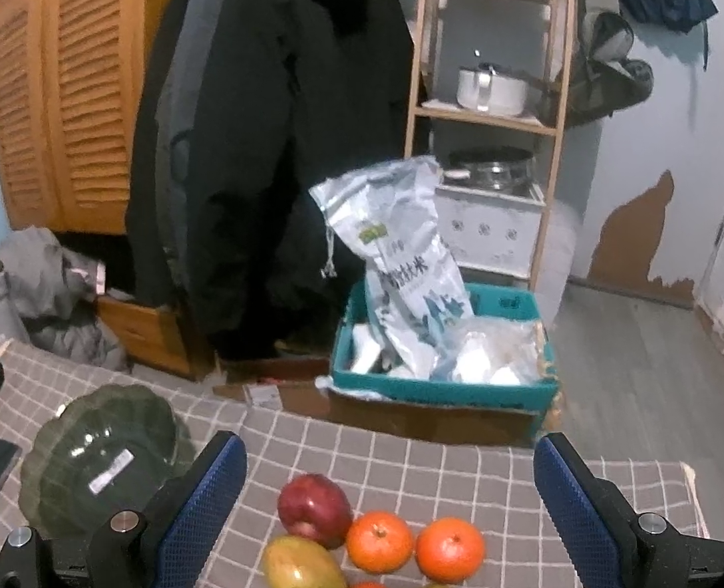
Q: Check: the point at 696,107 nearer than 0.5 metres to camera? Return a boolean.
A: False
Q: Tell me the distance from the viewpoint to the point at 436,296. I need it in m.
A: 0.688 metres.
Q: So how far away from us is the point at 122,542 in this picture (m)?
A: 0.061 metres.
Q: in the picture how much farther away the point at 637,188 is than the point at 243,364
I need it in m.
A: 0.369 metres.
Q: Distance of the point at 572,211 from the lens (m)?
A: 1.021 metres.
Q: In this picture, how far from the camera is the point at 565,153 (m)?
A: 0.948 metres.
